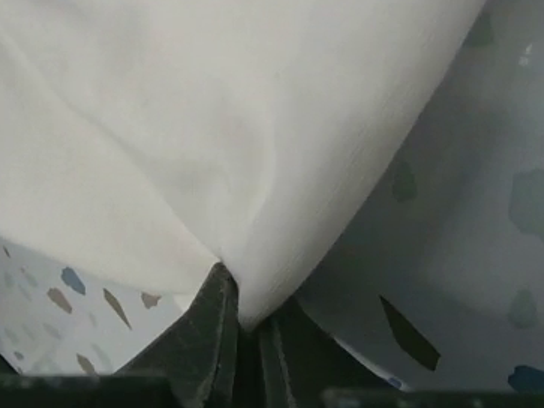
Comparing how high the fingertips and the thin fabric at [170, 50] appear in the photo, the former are lower.
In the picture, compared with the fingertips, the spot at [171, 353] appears lower.
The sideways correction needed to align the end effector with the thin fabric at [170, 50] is 2 centimeters to the left.
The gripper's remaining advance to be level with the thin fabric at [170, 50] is 3 centimeters.
